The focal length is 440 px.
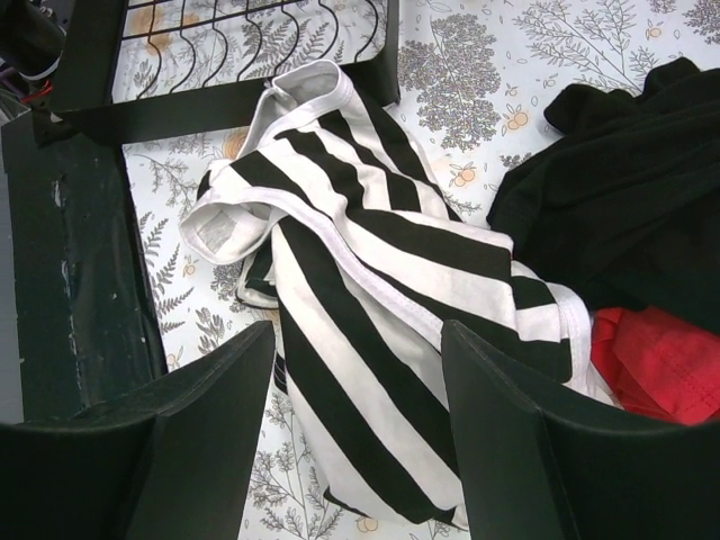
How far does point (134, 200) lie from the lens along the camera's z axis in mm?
395

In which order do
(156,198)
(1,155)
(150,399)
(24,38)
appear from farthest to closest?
(1,155)
(24,38)
(156,198)
(150,399)

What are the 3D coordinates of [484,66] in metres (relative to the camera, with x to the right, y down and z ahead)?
(0.099, -0.167, 0.352)

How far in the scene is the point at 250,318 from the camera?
0.337m

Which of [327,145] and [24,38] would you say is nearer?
[327,145]

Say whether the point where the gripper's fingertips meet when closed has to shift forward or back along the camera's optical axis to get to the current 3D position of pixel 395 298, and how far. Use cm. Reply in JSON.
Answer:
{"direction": "forward", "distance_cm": 8.3}

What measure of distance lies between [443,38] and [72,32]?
0.330m

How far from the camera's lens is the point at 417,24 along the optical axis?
37.9 cm

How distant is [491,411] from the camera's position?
93 millimetres

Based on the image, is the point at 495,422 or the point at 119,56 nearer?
the point at 495,422

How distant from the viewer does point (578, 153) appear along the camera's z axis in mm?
262

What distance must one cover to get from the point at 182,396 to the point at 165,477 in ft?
0.058

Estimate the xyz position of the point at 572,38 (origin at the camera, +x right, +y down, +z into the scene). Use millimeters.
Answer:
(165, -184, 341)

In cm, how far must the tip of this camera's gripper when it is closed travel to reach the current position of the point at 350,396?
10.0

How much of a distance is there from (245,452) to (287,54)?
0.380m

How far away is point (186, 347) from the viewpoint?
13.47 inches

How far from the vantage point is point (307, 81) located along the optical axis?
29.7 centimetres

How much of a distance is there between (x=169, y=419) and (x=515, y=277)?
18.2cm

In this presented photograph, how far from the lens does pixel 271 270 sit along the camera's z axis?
296 millimetres

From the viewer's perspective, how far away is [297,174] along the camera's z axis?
264mm

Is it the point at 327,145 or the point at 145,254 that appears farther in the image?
the point at 145,254

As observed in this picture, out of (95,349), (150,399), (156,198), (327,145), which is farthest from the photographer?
(156,198)

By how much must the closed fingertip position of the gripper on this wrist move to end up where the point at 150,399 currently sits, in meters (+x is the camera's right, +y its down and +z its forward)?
(-0.038, 0.004, -0.068)

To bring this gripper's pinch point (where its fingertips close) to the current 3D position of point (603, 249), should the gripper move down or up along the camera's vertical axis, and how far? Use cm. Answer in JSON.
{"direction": "up", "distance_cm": 3.3}

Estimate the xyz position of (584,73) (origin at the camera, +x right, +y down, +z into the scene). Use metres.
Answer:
(0.169, -0.152, 0.331)

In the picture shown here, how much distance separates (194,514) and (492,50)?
38.1 centimetres

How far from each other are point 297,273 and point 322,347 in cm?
4.4
